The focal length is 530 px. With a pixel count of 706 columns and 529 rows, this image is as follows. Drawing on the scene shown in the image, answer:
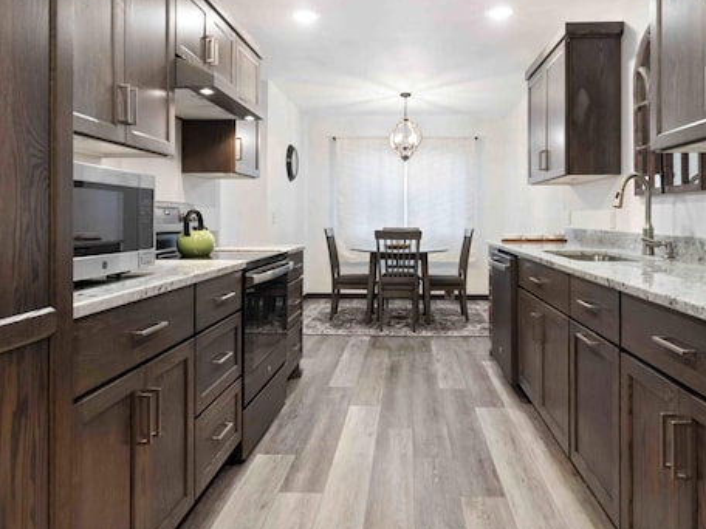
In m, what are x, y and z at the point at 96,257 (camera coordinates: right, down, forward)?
(-0.70, -0.02, 1.56)

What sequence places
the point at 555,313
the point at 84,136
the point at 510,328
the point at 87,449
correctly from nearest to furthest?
the point at 87,449 < the point at 84,136 < the point at 555,313 < the point at 510,328

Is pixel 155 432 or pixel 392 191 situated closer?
pixel 155 432

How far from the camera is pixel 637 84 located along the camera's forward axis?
2866 mm

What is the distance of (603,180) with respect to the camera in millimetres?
3417

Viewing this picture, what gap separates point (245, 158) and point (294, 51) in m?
1.56

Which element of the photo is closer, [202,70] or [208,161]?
[202,70]

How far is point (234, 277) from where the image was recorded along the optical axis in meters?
2.31

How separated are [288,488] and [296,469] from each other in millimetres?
170

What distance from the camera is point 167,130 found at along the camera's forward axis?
234 centimetres

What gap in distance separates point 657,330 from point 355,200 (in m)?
6.07

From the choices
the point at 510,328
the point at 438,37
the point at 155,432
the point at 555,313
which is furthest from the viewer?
the point at 438,37

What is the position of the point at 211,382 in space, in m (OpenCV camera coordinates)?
(-0.51, 0.44, 2.03)

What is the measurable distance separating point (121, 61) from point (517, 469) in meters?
2.21

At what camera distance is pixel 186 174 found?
11.1 feet

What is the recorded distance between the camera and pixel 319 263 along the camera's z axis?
725 cm

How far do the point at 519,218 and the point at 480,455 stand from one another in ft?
14.2

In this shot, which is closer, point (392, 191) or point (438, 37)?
point (438, 37)

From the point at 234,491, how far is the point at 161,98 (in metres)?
1.60

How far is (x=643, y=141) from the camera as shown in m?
2.80

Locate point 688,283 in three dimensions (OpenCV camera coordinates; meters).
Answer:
(0.96, 0.06, 1.44)

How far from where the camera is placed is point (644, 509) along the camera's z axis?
1.38m

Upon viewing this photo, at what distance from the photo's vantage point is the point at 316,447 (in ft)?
8.35
